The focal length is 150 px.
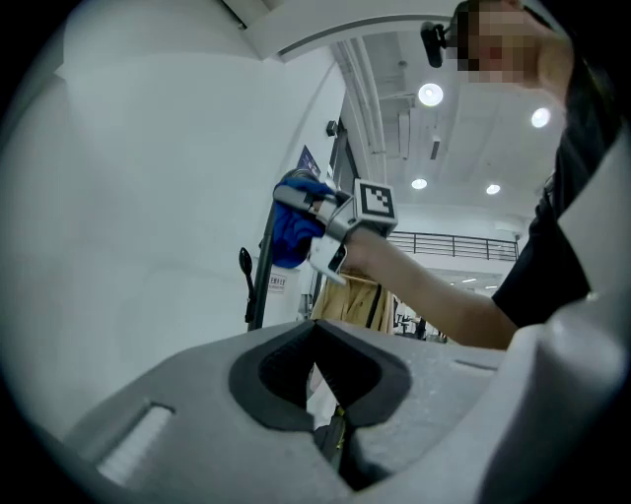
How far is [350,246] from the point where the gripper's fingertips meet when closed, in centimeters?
12.5

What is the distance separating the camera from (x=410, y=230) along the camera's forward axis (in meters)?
4.643

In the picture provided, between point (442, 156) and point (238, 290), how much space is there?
200.46 inches

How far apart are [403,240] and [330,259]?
17.983 ft

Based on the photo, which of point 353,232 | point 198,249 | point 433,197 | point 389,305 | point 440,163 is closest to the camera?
point 353,232

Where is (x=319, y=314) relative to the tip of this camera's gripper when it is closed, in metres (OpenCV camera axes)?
(0.022, 0.430, 0.960)

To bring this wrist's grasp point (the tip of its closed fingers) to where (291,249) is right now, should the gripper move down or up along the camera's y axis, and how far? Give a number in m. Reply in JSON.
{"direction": "up", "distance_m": 0.055}

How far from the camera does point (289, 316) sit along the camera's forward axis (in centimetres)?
103.0

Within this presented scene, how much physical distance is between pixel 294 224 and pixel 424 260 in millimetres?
5476

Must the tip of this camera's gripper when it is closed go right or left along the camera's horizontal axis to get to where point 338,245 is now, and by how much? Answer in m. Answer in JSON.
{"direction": "right", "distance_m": 0.023}

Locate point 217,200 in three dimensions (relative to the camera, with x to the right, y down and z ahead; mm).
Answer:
(-386, -198, 505)

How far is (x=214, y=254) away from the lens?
520mm

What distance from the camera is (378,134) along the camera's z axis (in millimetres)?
2702

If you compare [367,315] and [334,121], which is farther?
[334,121]

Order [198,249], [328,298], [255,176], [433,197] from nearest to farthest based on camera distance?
[198,249]
[255,176]
[328,298]
[433,197]

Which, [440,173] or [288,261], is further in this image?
[440,173]

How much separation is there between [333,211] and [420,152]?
471.1 centimetres

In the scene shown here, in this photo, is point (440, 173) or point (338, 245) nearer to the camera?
point (338, 245)

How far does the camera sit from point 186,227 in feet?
1.355

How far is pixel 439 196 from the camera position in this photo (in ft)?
13.672

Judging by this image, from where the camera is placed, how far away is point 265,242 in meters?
0.251

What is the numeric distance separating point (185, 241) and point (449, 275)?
632.2 cm

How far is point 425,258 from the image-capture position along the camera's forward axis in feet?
14.161

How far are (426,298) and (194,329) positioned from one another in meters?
0.720

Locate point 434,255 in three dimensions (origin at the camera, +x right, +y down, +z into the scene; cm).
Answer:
(396.3, 15.9, 422.5)

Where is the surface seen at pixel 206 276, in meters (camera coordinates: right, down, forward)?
(-0.420, 0.098, 0.493)

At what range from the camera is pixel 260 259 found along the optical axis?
24.5 cm
